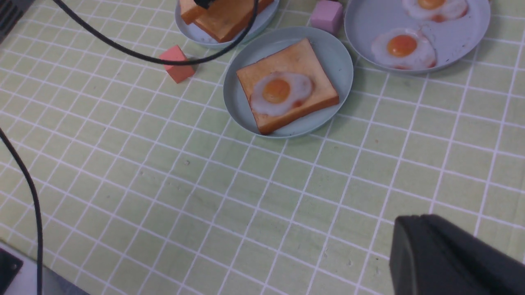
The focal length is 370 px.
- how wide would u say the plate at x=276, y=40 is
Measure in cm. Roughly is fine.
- approximately 19 centimeters
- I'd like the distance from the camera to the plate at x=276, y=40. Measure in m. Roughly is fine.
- approximately 0.57 meters
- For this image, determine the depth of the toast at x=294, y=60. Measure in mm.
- approximately 533 millimeters
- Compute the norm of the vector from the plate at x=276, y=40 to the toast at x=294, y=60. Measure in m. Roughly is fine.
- approximately 0.06 meters
